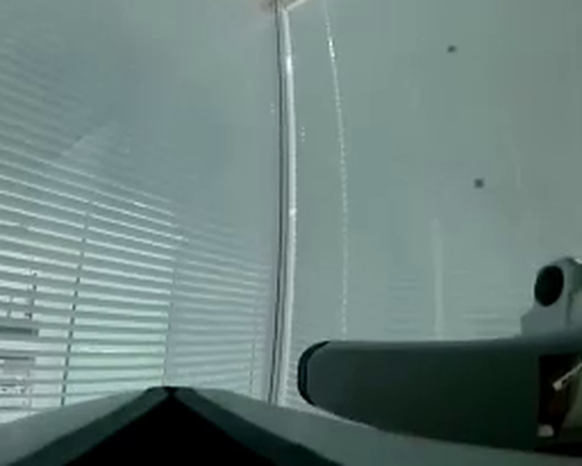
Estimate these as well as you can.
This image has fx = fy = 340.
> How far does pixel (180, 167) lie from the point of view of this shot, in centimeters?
68.3 cm from the camera.
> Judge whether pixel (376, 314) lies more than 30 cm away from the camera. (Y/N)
Y
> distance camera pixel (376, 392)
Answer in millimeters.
About 105 mm.
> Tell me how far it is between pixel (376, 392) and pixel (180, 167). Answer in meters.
It comes to 0.658 m.
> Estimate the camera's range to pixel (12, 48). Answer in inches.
I'd say 14.9 in.
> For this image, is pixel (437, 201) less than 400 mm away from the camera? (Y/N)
N
